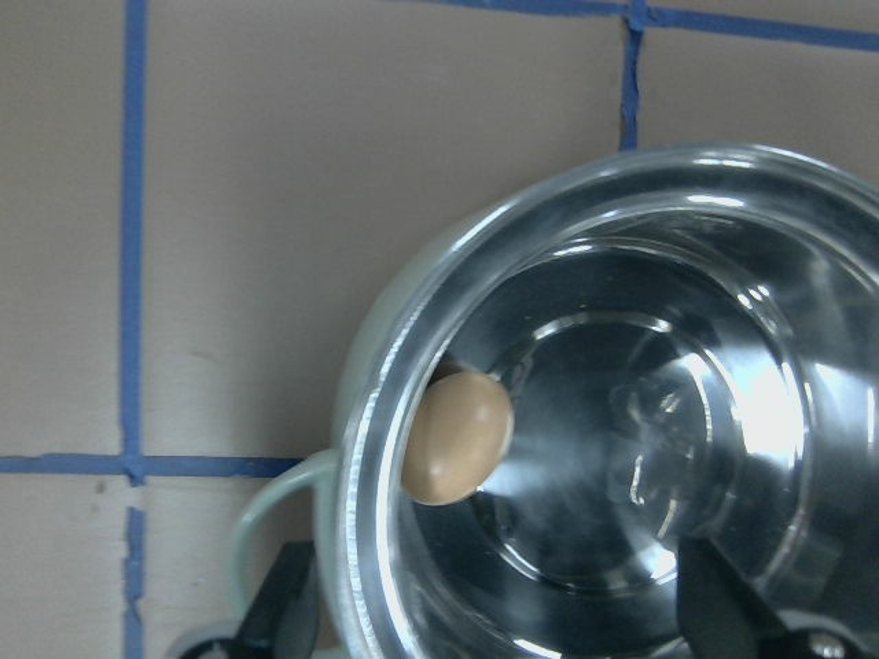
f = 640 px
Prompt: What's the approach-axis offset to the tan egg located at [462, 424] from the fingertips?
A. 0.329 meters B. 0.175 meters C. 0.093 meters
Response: C

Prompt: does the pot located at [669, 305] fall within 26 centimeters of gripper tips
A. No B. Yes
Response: B

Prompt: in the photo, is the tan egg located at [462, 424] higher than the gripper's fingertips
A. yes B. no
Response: A

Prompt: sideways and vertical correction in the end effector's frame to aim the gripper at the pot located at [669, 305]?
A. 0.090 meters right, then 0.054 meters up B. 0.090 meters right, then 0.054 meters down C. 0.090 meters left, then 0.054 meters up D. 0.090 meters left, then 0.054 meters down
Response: A

